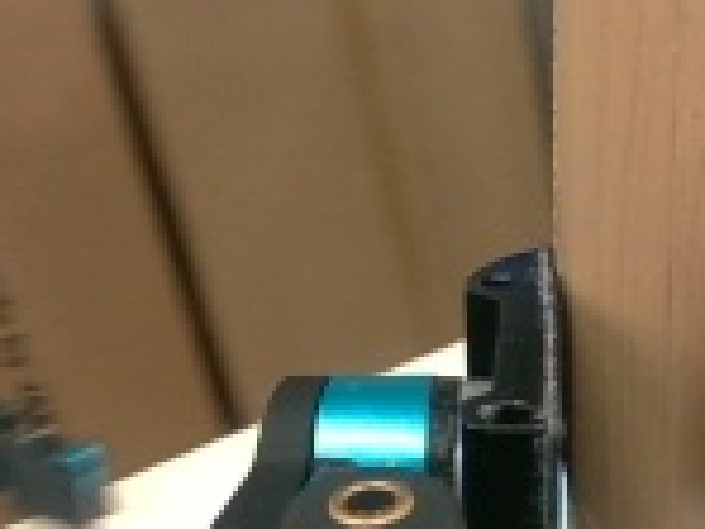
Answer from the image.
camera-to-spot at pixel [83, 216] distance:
6 feet
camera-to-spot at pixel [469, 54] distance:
7 feet
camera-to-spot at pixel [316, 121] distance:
6 feet
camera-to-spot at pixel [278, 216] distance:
6 feet
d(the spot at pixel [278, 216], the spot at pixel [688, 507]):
6 feet
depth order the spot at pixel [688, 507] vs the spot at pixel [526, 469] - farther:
The spot at pixel [688, 507]
